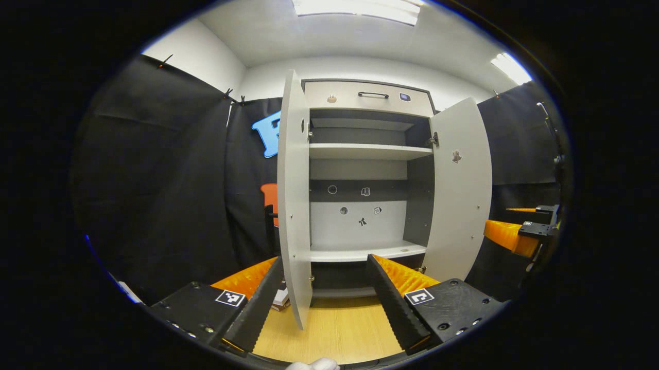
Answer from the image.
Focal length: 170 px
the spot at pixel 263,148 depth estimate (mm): 954
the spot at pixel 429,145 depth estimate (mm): 523
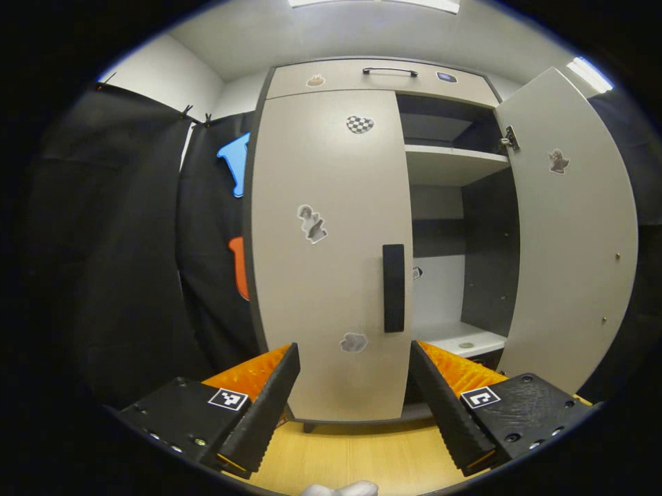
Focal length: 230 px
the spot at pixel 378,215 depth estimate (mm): 318
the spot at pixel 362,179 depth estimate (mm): 318
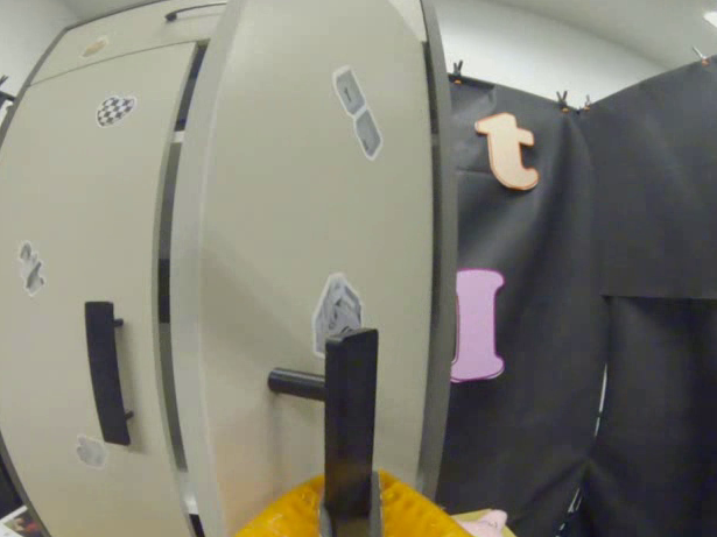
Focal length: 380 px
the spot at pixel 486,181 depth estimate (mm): 942
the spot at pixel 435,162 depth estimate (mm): 330
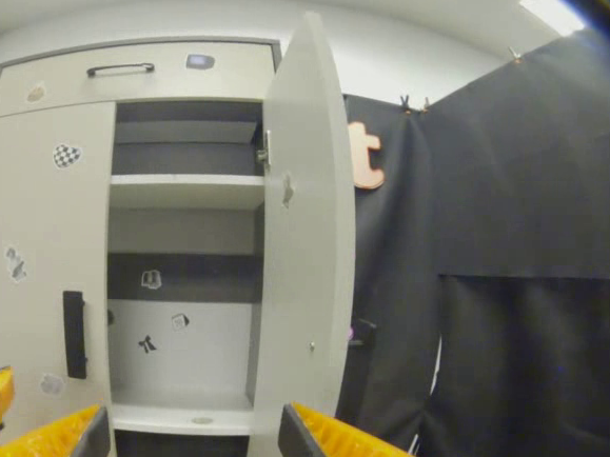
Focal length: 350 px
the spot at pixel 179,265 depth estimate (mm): 750
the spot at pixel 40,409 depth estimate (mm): 340
